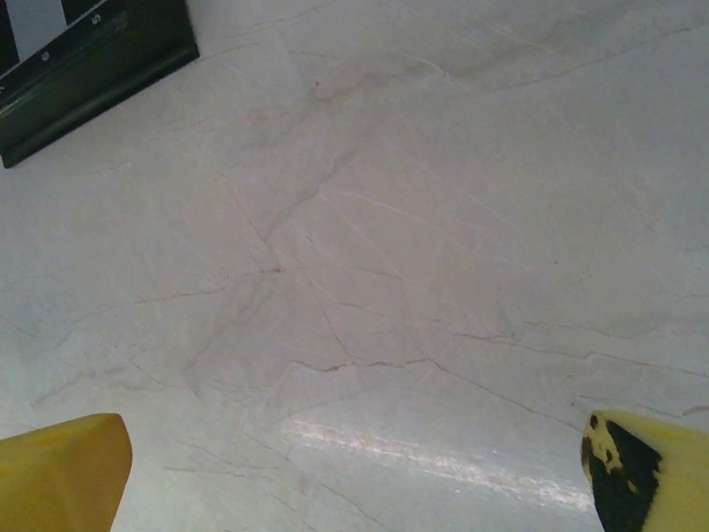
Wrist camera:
Distance from the spot at pixel [636, 511] to the spot at pixel [191, 222]?
[A] 222mm
[B] 330mm
A
Does the spot at pixel [636, 511] or the spot at pixel [155, 159] sit farther from the camera?
[A] the spot at pixel [155, 159]
[B] the spot at pixel [636, 511]
A
Work out whether the spot at pixel [626, 161] or the spot at pixel [441, 347] is the more distant one.
[A] the spot at pixel [626, 161]
[B] the spot at pixel [441, 347]
B
If I'm looking through this camera, how far away is the spot at pixel [117, 471]?
[A] 88mm
[B] 15mm
[C] 49mm
[D] 27mm
A
Find the depth of the spot at pixel [326, 512].
[A] 101mm
[B] 220mm
B
how far is it the spot at pixel [117, 471] to the spot at pixel [155, 159]
[A] 432mm
[B] 937mm
[C] 92mm
[D] 199mm
D
Can you measure the spot at pixel [326, 512] to the spot at pixel [626, 161]?
[A] 377mm
[B] 200mm
B
camera to the spot at pixel [191, 222] distance pls
[A] 241mm
[B] 127mm
A
